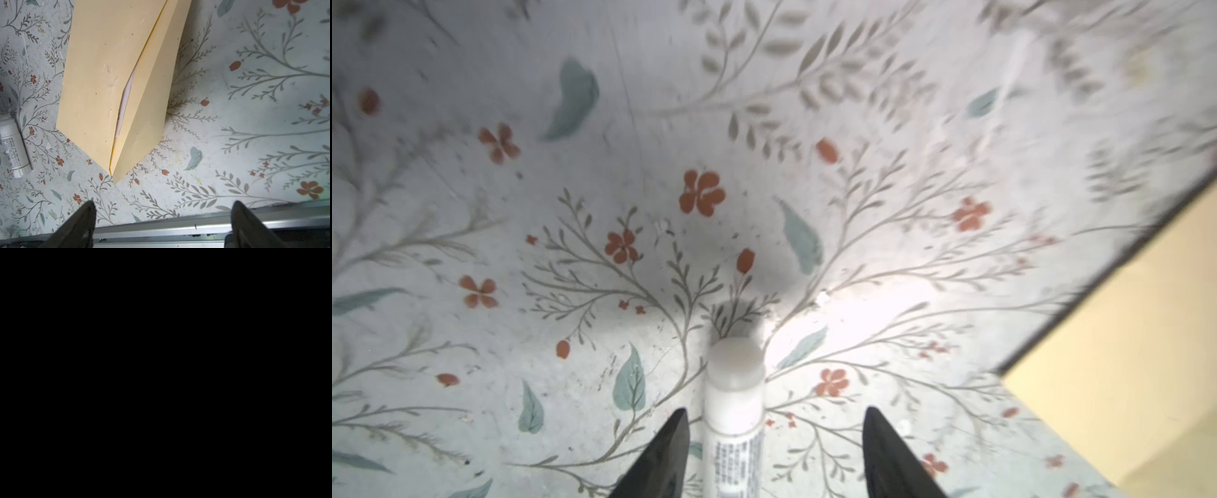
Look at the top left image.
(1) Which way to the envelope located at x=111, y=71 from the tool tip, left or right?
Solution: Hmm, left.
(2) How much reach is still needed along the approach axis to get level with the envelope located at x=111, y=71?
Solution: 7.6 cm along the approach axis.
